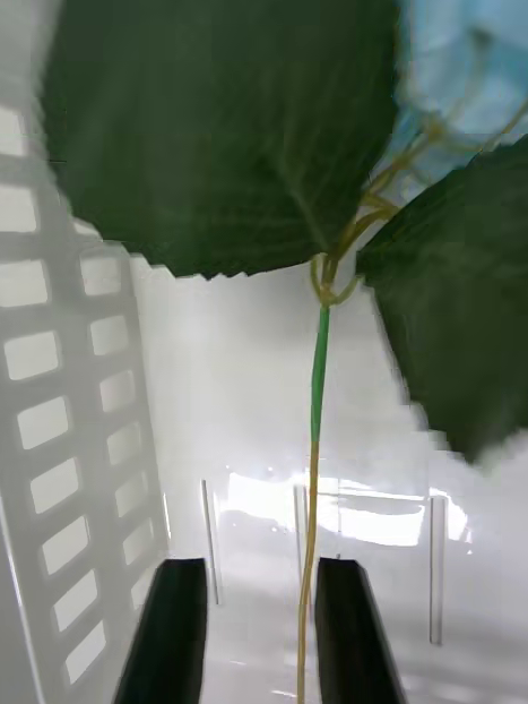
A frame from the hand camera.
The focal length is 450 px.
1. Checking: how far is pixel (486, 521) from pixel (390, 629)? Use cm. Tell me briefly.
Approximately 7.3 cm.
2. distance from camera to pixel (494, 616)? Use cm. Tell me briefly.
19.1 cm or so.
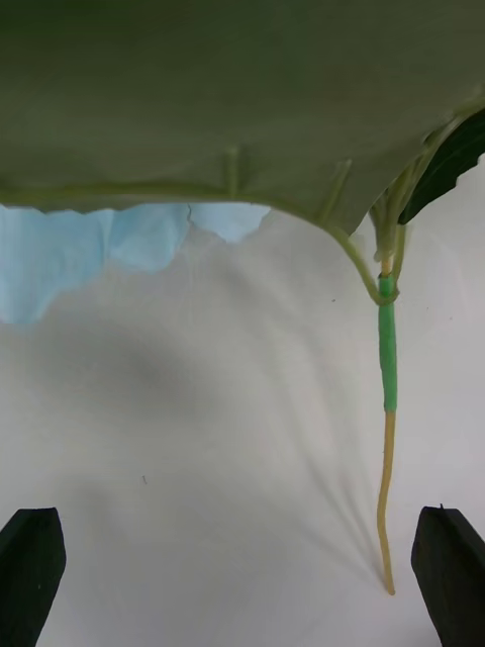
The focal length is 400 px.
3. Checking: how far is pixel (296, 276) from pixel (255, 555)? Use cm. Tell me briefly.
Approximately 12.7 cm.
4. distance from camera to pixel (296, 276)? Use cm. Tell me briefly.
14.0 cm or so.
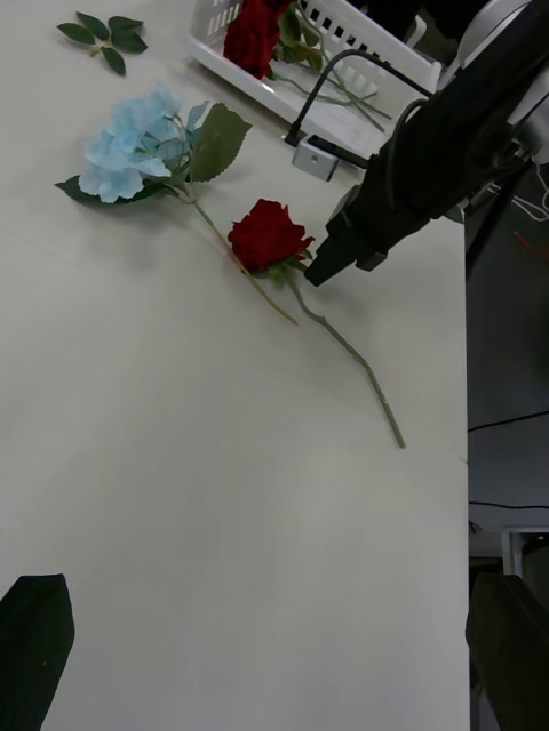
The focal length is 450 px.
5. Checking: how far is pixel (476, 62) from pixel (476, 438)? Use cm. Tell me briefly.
Approximately 154.0 cm.
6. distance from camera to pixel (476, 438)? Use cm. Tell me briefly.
165.8 cm or so.
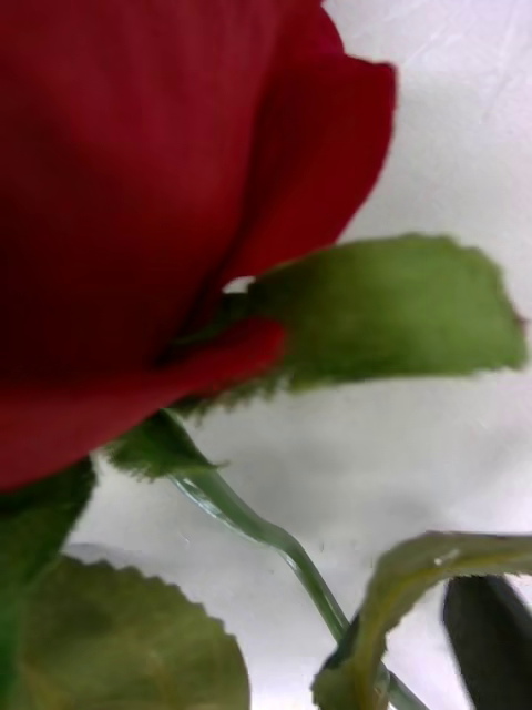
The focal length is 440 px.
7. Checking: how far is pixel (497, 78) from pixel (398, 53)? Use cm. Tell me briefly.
Approximately 1.5 cm.
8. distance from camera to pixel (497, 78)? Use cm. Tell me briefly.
6.2 cm or so.
